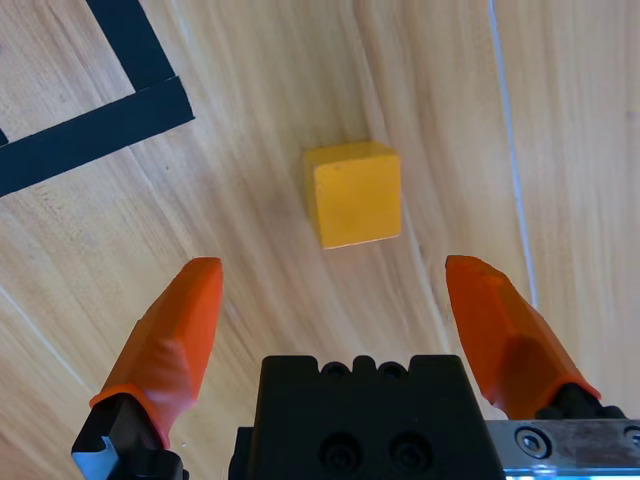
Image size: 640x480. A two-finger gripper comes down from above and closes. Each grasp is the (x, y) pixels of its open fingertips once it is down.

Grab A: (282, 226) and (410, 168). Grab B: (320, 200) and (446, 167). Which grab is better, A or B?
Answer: A

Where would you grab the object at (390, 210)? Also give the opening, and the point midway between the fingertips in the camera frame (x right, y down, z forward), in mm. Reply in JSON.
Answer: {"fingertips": [[285, 195], [402, 177]], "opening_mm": 61, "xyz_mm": [13, -32, 202]}

